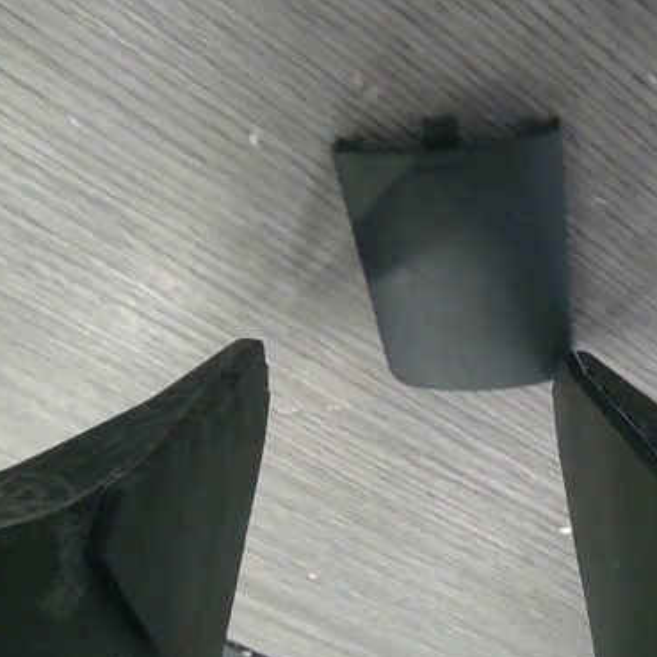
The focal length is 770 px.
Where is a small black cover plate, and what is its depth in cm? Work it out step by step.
Pixel: (458, 260)
Edges: (359, 258), (566, 248)
Size in pixels = sqrt((566 - 359)^2 + (258 - 248)^2) = 207 px
True size: about 3.8 cm
Depth = focal length * true size / size in pixels = 770 * 3.8 / 207 = 14.1 cm
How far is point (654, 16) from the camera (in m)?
0.12
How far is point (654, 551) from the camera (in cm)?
8.3
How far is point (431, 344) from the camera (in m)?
0.15
